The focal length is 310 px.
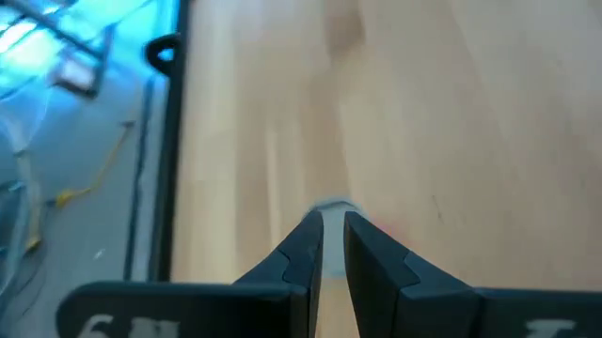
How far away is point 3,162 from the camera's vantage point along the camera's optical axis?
280.3 centimetres

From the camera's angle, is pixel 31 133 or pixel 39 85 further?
pixel 39 85

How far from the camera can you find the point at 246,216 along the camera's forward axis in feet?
1.163

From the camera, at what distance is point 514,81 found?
0.885 feet

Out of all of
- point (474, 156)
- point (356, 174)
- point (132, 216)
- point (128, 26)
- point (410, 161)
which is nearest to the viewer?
point (474, 156)

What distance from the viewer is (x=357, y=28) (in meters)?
0.372

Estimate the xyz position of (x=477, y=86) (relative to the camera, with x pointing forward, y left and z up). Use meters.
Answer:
(0.283, -0.163, 0.080)

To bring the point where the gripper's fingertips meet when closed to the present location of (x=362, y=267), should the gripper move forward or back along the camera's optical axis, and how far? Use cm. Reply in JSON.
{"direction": "back", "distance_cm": 2.9}

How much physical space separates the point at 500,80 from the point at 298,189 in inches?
8.69

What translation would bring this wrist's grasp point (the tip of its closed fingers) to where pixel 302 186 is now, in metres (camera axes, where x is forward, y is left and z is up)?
(0.225, 0.011, 0.003)

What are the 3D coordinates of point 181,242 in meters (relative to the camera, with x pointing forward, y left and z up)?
(0.387, 0.156, -0.091)

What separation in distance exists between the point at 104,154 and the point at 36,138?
4.026 ft

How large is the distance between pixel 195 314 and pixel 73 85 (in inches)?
124.31

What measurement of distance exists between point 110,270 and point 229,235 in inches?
67.99

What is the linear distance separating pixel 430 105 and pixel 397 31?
0.351ft

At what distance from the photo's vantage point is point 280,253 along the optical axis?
0.072 meters

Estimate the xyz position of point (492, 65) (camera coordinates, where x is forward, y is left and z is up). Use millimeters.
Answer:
(284, -178, 100)

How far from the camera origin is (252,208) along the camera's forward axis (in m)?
0.355

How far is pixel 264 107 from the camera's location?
39.8 cm

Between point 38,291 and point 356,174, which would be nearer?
point 356,174

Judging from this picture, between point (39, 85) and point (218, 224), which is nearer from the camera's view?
point (218, 224)

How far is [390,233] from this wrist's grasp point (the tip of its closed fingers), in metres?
0.184

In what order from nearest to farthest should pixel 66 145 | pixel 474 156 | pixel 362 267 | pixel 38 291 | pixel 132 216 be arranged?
1. pixel 362 267
2. pixel 474 156
3. pixel 132 216
4. pixel 38 291
5. pixel 66 145

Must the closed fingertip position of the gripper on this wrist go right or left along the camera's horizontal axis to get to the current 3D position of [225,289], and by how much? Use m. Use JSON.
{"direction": "left", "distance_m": 0.019}

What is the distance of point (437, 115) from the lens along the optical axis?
0.958ft

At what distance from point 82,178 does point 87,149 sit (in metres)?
0.242

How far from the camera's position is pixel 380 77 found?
13.17 inches
